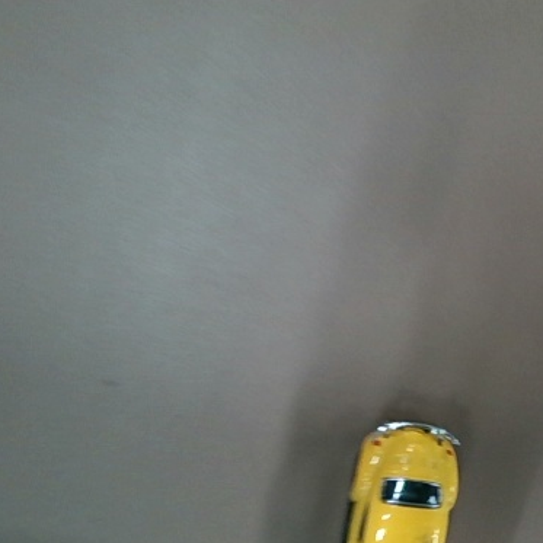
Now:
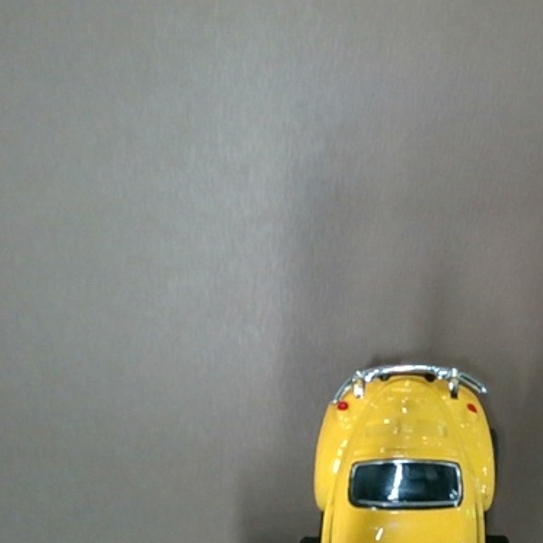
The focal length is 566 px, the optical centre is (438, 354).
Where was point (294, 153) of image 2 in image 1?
[358, 270]
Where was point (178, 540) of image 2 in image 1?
[246, 491]
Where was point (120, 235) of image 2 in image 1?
[245, 303]
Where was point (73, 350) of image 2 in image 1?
[203, 367]
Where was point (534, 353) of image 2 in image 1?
[480, 403]
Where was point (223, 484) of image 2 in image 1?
[281, 459]
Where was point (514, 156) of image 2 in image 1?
[485, 290]
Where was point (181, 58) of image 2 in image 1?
[301, 207]
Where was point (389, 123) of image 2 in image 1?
[416, 261]
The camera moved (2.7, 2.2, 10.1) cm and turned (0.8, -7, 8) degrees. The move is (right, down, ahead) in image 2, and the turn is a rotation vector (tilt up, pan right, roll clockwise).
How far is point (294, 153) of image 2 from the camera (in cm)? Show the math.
Same point in image 1: (358, 270)
Lens distortion: small
Corrected for the turn = (358, 270) rotated by (-0.8, 7, -8) degrees = (417, 286)
Shift in y = 286 − 153 = 133 px
Pixels from centre = 286 − 354 = -68 px
Depth = (focal length × move down − pixels from centre × move ahead) ÷ shift = (566 × 2.2 − (-68) × 10.1) ÷ 133 = (1245.2 − (-686.8)) ÷ 133 = 1932 ÷ 133 = 14.5 cm
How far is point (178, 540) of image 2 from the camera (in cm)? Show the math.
Same point in image 1: (246, 491)
Lens distortion: small
Corrected for the turn = (246, 491) rotated by (-0.8, 7, -8) degrees = (340, 515)
Shift in x = 340 − 178 = 162 px
Pixels from centre = 340 − 438 = -98 px
Depth = (focal length × move right − pixels from centre × move ahead) ÷ shift = (566 × 2.7 − (-98) × 10.1) ÷ 162 = (1528.2 − (-989.8)) ÷ 162 = 2518 ÷ 162 = 15.5 cm
